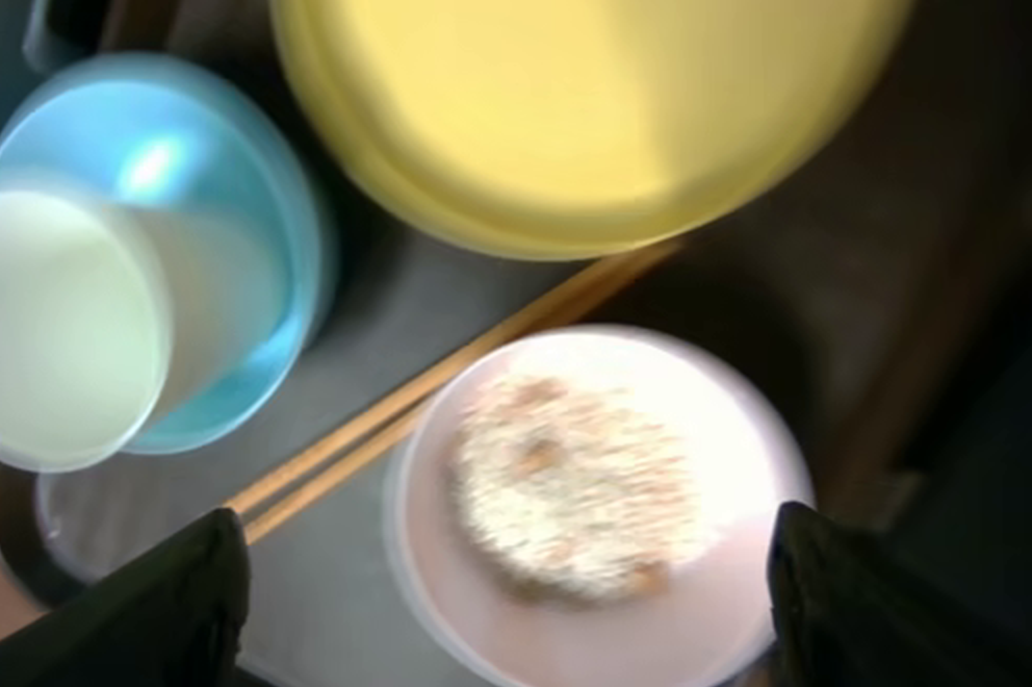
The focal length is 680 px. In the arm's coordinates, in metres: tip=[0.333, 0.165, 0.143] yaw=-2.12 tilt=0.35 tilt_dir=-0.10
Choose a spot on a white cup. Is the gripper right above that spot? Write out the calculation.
White cup: pixel (44, 321)
Going straight down, the gripper lands at: (559, 377)
Error right in the picture ≈ -0.134 m
Error up in the picture ≈ 0.024 m
Picture right, in the arm's axes = (cos(yaw), sin(yaw)) = (cos(-2.12), sin(-2.12)) = (-0.522, -0.853)
Picture up, in the arm's axes = (-sin(yaw), cos(yaw)) = (0.853, -0.522)
Move = error right × picture right + error up × picture up = -0.134 × (-0.522, -0.853) + 0.024 × (0.853, -0.522) = (0.090, 0.102) m
New position = tip + move = (0.333, 0.165) + (0.090, 0.102) = (0.423, 0.267) m
Length of the move = √(0.090² + 0.102²) = 0.136 m
Lined up (within 0.02 m)? 0.136 ≥ 0.02, so no
